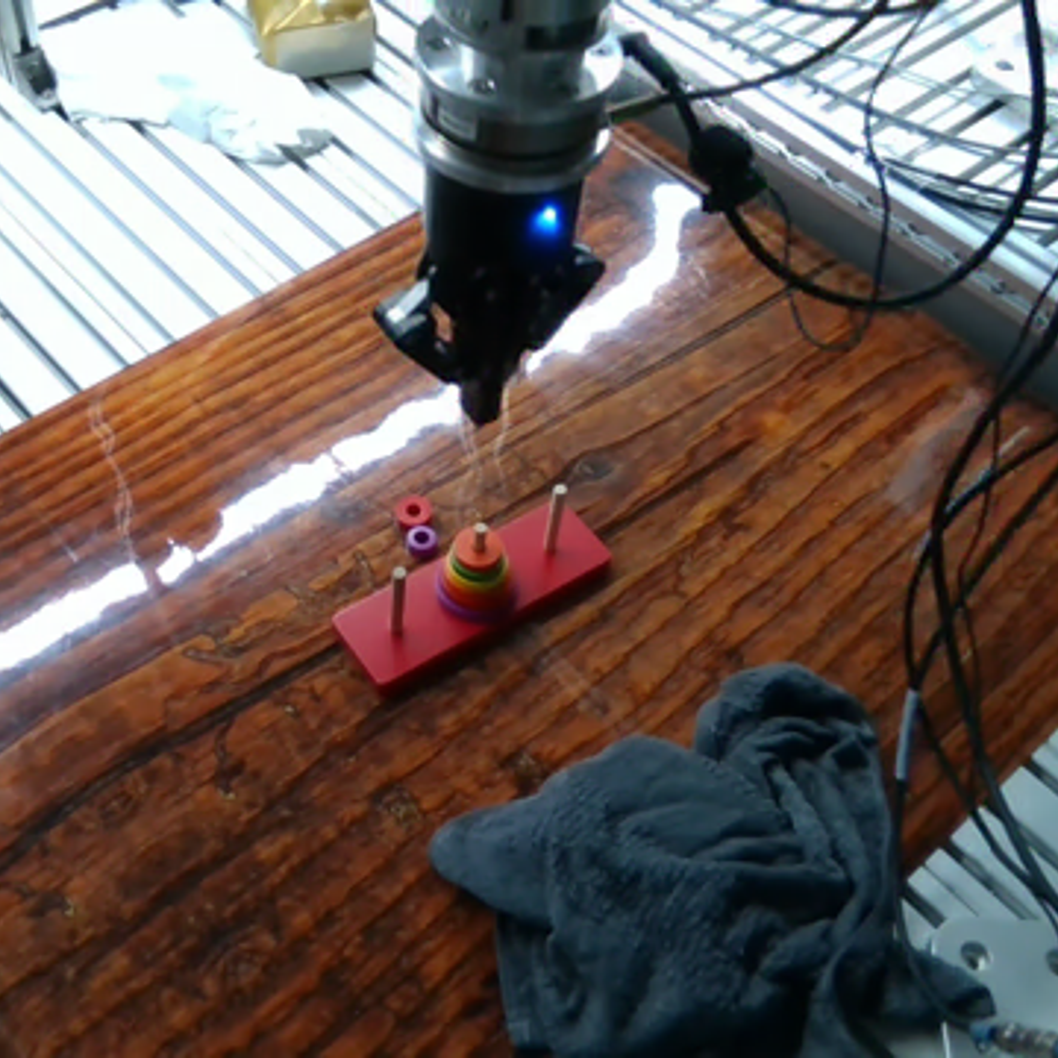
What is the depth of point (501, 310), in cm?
66.5
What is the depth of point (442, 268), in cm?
63.7
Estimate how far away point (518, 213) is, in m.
0.60
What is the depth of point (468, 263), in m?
0.64
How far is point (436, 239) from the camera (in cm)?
63.1
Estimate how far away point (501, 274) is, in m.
0.66
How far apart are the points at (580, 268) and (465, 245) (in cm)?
9.4
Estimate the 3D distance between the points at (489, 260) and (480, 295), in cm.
3.3
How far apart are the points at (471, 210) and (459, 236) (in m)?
0.02
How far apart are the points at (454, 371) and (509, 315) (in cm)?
3.9
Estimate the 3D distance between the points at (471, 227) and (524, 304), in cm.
7.1
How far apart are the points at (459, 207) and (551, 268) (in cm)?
8.1
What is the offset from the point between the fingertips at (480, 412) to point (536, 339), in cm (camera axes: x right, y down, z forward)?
2.7, -3.5, -3.9
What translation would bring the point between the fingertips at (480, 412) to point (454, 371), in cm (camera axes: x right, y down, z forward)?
-1.6, -1.6, -5.6
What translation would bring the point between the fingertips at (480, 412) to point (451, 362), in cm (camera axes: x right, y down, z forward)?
-1.7, -2.0, -6.1
